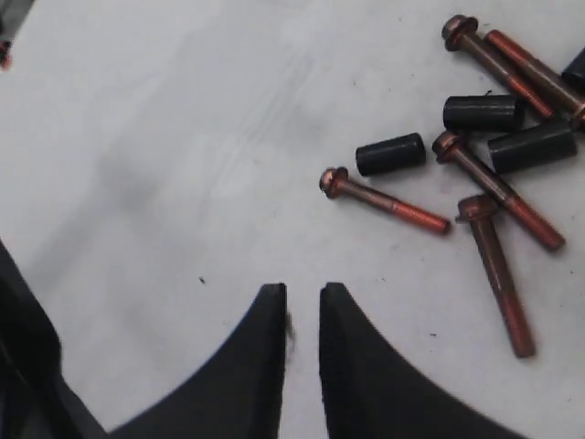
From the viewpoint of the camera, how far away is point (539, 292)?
0.209 meters

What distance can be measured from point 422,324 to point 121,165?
291 mm

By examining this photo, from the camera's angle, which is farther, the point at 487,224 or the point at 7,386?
the point at 7,386

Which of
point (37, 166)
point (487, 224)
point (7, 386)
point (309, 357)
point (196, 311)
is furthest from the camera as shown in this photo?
point (37, 166)

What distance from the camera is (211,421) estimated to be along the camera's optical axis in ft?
0.221

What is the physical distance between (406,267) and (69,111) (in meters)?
0.396

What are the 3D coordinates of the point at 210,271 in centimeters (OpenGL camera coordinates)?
(-6.0, -5.0, -30.9)

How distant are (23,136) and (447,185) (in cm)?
47.3

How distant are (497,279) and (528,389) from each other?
4.9 cm

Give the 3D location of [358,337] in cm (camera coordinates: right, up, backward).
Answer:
(1.3, -2.9, -9.5)

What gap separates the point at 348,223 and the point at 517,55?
0.413ft

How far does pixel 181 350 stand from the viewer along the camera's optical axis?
30.1 centimetres

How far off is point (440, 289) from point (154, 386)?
20.0cm

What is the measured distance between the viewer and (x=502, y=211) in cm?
22.6

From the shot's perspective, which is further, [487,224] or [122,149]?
[122,149]

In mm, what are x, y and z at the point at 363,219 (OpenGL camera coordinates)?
(39, -13, -264)

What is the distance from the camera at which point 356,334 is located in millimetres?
97

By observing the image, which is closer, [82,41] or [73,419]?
[73,419]

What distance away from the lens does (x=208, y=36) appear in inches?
15.39

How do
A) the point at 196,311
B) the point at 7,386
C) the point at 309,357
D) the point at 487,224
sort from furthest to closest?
the point at 7,386
the point at 196,311
the point at 309,357
the point at 487,224

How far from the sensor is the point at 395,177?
0.857 ft

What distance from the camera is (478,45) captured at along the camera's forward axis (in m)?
0.245

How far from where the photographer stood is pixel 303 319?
0.865ft
